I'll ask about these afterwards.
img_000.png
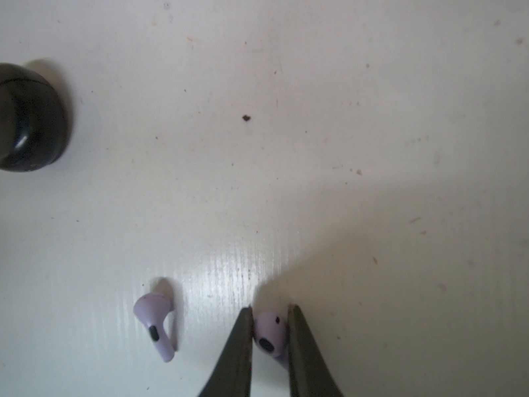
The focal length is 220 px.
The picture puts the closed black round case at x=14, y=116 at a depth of 0.104 m.
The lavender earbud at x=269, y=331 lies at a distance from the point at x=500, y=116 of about 0.107 m.
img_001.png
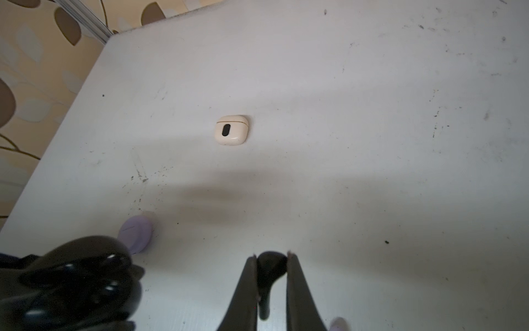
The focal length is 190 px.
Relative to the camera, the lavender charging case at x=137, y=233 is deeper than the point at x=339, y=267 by 0.063 m.
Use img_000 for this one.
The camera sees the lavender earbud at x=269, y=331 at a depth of 0.081 m.
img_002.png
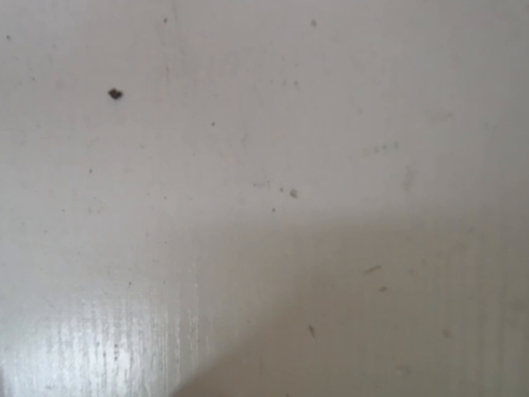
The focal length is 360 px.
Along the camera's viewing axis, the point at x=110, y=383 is 0.089 m out.
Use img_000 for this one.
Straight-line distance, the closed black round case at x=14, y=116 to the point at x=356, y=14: 0.154 m.
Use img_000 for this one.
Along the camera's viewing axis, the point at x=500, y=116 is 0.074 m out.
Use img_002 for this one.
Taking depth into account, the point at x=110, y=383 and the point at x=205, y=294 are 0.037 m apart.
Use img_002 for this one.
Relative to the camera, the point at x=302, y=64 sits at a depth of 0.092 m.
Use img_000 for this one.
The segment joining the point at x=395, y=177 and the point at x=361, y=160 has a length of 0.014 m.
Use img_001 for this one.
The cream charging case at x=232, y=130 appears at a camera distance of 0.273 m.
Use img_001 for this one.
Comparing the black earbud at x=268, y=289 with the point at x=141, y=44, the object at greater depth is the point at x=141, y=44.
